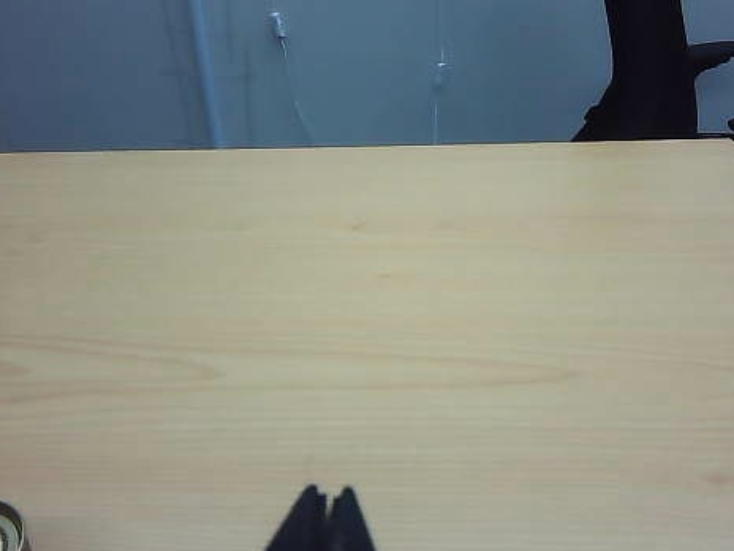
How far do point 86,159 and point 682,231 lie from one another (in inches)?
22.67

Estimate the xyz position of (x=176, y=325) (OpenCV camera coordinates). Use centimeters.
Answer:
(-11.8, 3.1, 45.6)

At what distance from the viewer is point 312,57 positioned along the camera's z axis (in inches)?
78.17

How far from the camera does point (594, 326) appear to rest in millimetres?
427

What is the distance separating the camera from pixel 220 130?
2.123 meters

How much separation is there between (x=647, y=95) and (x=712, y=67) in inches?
21.64

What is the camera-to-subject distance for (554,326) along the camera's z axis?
430 millimetres

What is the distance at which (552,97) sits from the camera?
1.950 m

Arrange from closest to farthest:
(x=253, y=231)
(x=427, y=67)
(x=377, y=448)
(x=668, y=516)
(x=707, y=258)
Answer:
1. (x=668, y=516)
2. (x=377, y=448)
3. (x=707, y=258)
4. (x=253, y=231)
5. (x=427, y=67)

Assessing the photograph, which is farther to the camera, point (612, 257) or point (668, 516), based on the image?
point (612, 257)

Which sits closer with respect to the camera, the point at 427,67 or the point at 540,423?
the point at 540,423

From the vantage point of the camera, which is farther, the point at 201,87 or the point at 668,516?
the point at 201,87

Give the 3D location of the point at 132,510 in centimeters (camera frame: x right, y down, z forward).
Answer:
(-10.2, 10.2, 32.6)

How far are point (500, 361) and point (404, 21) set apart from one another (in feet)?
5.487

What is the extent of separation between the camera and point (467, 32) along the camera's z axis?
1899mm

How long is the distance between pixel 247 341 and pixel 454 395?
132 millimetres

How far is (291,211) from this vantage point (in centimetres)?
60.2

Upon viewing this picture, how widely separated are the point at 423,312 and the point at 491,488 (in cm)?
15.0

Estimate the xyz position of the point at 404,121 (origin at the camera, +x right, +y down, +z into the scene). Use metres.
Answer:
(0.107, -0.443, 2.041)

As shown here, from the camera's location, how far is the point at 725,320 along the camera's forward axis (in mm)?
426

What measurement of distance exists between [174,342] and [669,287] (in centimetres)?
31.5

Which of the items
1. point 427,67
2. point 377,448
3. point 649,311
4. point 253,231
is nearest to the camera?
point 377,448

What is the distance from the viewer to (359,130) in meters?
2.074
